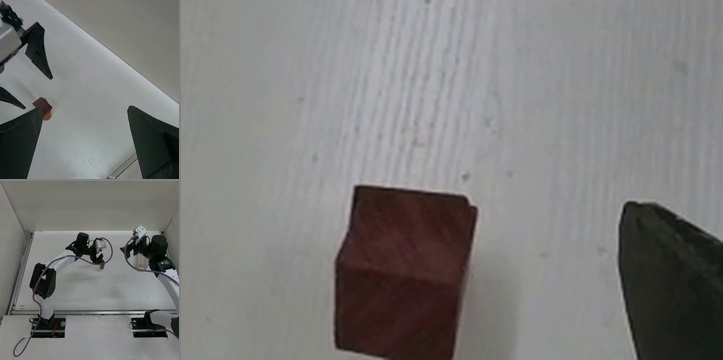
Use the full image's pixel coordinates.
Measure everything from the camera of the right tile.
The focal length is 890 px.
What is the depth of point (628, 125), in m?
0.30
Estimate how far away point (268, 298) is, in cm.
29.5
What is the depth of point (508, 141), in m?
0.30
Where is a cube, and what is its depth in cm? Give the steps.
Position in the image: (409, 272)
Opposite edges: (386, 358), (414, 191)
Apparent size = sqrt((414 - 386)^2 + (358 - 191)^2) = 169 px
Physical size: about 4.1 cm
Distance = focal length * physical size / apparent size = 890 * 4.1 / 169 = 21.6 cm
